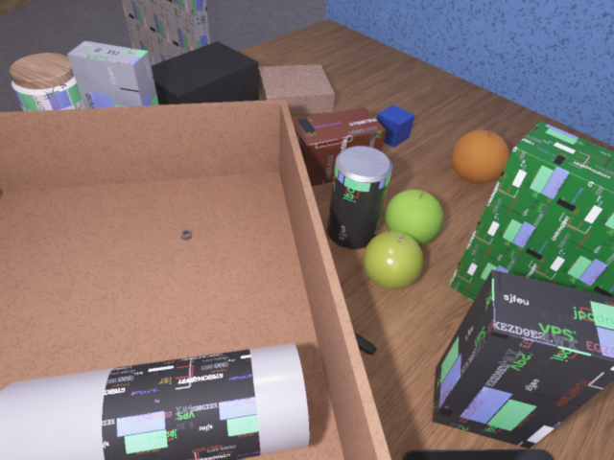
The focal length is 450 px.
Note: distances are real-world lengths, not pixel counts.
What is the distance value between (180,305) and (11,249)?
0.231 metres

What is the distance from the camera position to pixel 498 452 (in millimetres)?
416

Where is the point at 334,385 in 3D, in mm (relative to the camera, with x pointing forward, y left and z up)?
(421, -26, -146)

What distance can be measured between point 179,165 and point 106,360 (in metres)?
0.291

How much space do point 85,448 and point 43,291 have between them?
0.800 feet

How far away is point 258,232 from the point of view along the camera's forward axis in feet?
1.955

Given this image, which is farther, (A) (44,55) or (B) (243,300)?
(A) (44,55)

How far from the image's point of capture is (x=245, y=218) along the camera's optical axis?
611 mm

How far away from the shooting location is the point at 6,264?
21.08 inches

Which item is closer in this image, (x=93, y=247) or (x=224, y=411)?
(x=224, y=411)

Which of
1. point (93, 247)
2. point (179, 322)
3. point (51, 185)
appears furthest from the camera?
point (51, 185)

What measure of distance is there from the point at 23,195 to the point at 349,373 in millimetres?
522

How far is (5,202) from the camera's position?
23.85 inches

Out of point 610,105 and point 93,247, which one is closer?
point 93,247

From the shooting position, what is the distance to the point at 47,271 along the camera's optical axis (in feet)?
1.746

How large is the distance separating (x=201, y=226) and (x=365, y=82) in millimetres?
486

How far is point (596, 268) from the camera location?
414 millimetres

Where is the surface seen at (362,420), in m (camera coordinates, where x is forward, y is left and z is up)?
(0.332, -0.041, -0.140)

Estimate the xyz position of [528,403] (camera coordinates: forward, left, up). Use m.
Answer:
(0.373, -0.183, -0.144)

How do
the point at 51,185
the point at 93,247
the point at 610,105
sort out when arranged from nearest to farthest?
the point at 93,247 < the point at 51,185 < the point at 610,105

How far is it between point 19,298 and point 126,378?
231 mm

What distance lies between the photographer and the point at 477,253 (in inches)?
19.63

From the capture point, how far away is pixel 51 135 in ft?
1.878
